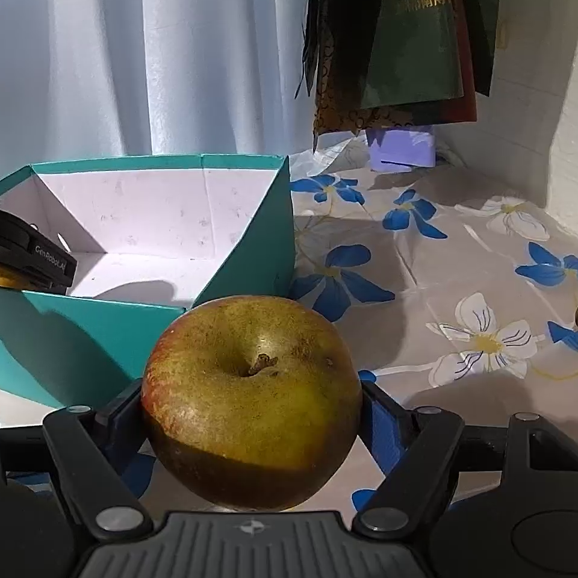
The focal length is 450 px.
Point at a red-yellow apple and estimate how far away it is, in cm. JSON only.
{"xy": [251, 385], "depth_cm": 10.7}
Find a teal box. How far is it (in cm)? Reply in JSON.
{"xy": [164, 235], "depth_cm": 43.5}
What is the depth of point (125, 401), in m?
0.111
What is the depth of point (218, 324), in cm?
12.2
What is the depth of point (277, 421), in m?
0.101
